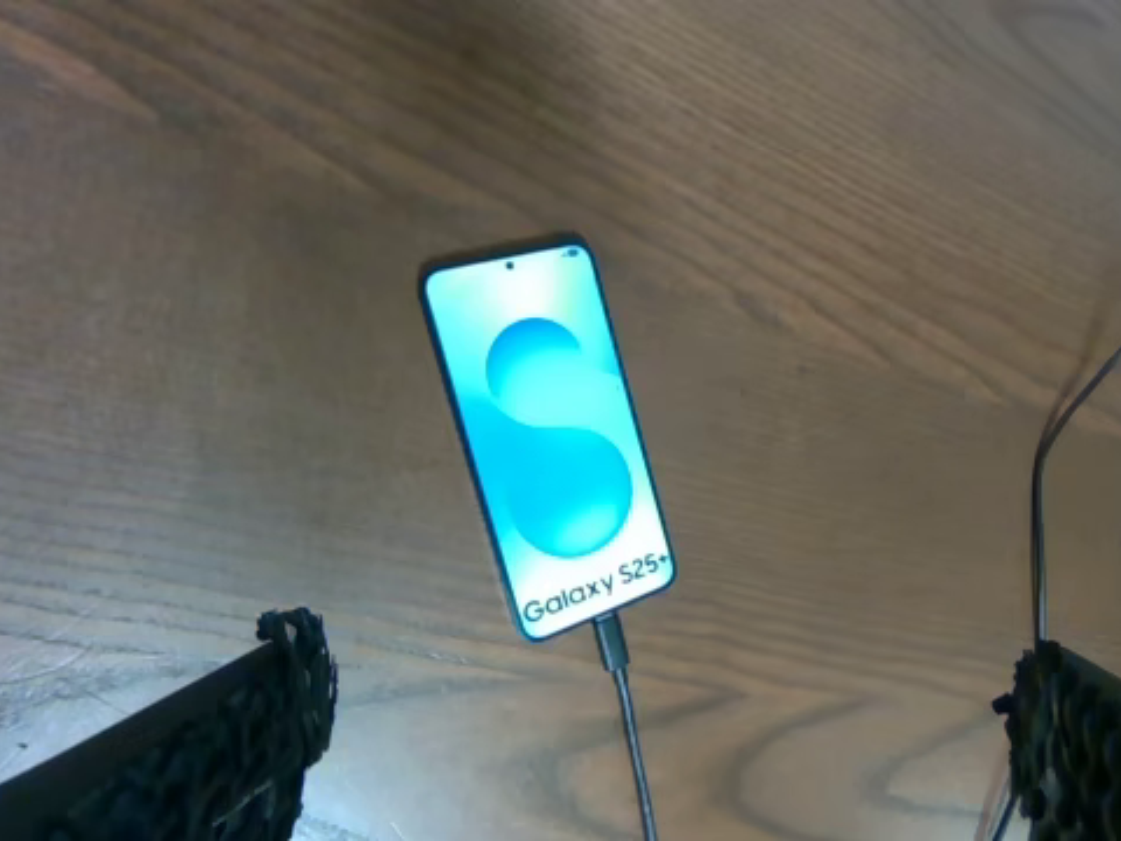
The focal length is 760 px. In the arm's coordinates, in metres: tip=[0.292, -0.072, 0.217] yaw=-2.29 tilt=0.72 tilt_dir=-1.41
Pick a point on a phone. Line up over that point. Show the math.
Phone: pixel (512, 295)
Where the gripper would land: (382, 544)
Gap right in the image ≈ 0.045 m
Gap up in the image ≈ 0.100 m
Image right, in the arm's axes = (cos(yaw), sin(yaw)) = (cos(-2.29), sin(-2.29)) = (-0.659, -0.752)
Image up, in the arm's axes = (-sin(yaw), cos(yaw)) = (0.752, -0.659)
Move = gap right * image right + gap up * image up = 0.045 * (-0.659, -0.752) + 0.100 * (0.752, -0.659) = (0.046, -0.100) m
Target = tip + move = (0.292, -0.072) + (0.046, -0.100) = (0.338, -0.172) m
Distance to move = sqrt(0.046^2 + (-0.100)^2) = 0.110 m
Lined up to begin with (within 0.02 m)? 0.110 >= 0.02, so no
